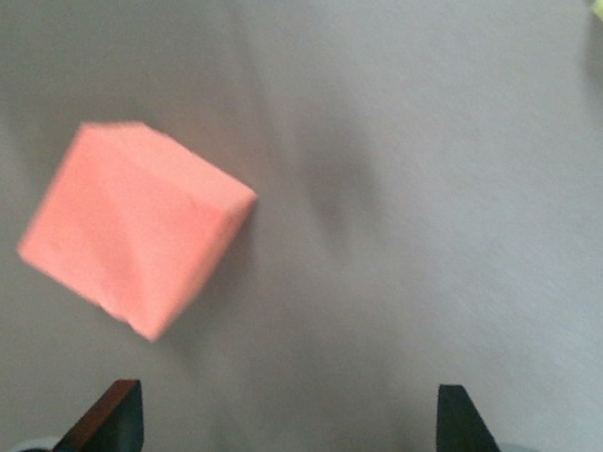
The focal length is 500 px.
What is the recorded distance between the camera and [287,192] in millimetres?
239

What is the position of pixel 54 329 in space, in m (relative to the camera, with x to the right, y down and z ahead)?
(-0.129, 0.054, 0.267)

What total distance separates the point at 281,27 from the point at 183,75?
1.99 inches

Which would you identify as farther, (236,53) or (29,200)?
(29,200)

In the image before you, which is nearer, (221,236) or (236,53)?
(221,236)

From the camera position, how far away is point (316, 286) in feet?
0.808

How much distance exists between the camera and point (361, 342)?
0.250m

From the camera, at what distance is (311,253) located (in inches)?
9.58

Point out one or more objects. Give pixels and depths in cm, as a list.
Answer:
- salmon-orange block (136, 226): 18.9 cm

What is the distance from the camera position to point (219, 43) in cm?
22.8

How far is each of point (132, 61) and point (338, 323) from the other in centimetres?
15.8

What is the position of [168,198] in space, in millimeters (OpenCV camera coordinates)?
(-48, -10, 186)

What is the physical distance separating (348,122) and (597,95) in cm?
11.0

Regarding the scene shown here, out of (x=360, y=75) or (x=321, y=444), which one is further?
(x=321, y=444)

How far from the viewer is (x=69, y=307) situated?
264 mm

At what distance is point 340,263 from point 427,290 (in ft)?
0.144

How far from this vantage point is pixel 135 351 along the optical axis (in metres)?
0.264

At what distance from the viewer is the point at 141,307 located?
0.643ft
